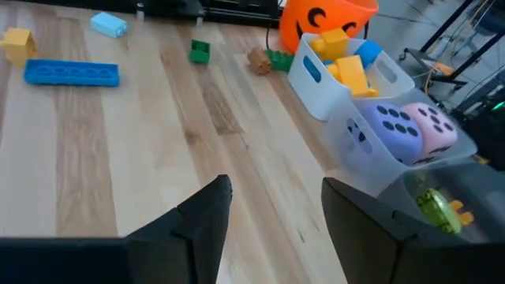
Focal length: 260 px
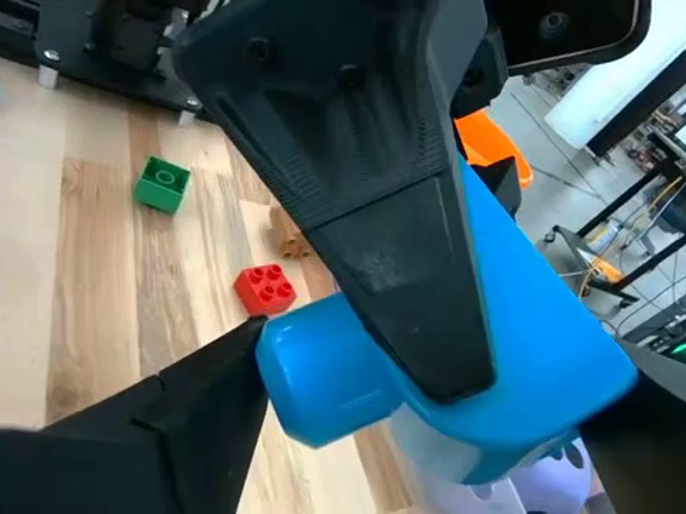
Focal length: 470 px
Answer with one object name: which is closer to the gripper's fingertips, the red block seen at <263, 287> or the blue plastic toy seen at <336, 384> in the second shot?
the blue plastic toy
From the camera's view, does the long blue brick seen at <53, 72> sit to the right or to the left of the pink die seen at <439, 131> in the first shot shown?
left
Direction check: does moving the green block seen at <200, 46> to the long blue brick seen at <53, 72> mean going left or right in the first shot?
left
